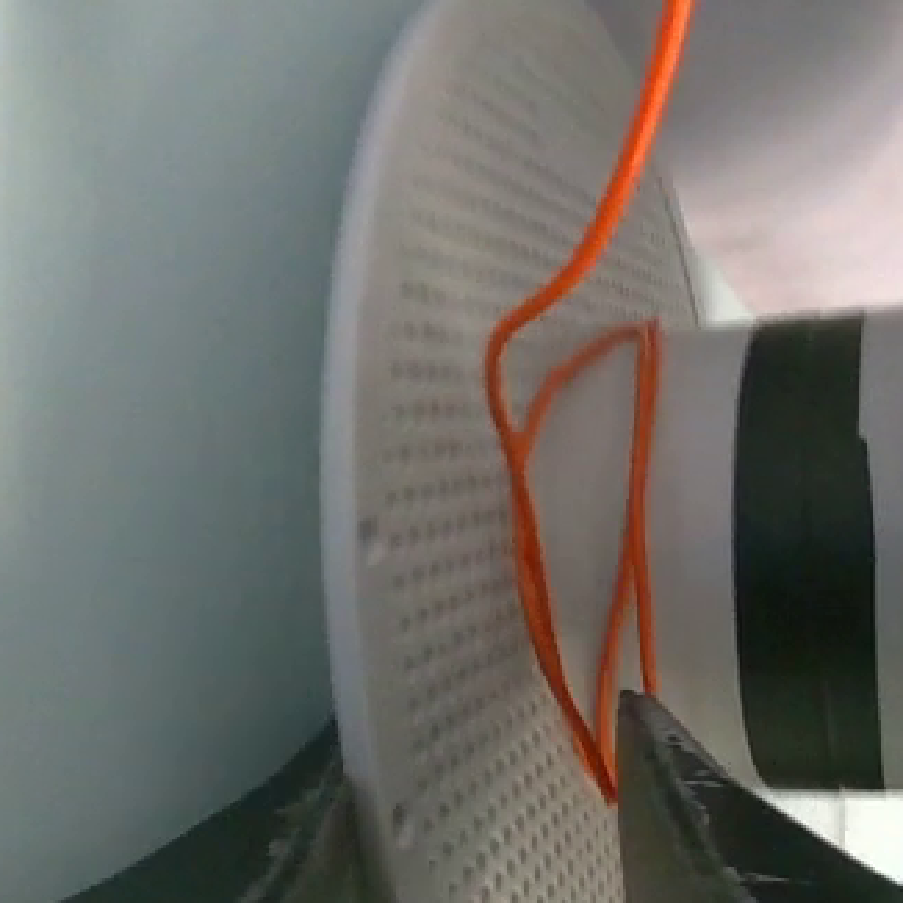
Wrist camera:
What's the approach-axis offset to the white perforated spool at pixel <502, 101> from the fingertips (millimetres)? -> 79
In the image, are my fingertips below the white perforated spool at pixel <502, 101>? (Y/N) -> Y
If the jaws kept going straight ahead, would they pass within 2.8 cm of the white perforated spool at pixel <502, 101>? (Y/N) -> N
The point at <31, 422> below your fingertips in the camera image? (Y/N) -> N
